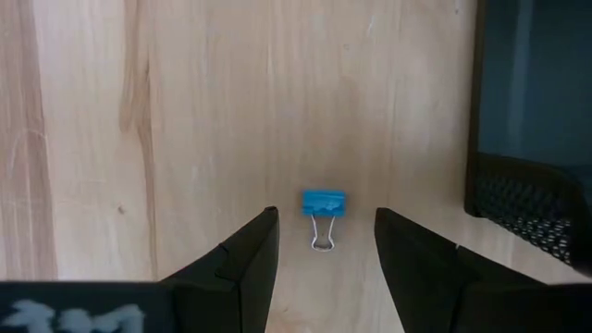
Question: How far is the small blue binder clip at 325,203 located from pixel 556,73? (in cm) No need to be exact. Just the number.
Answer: 9

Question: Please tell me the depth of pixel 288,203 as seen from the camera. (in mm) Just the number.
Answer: 117

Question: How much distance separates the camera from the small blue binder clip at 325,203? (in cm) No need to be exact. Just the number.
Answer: 11

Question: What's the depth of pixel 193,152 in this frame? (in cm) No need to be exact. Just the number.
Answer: 12

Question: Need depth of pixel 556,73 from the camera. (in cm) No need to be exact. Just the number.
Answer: 10

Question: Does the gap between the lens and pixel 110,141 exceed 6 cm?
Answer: yes

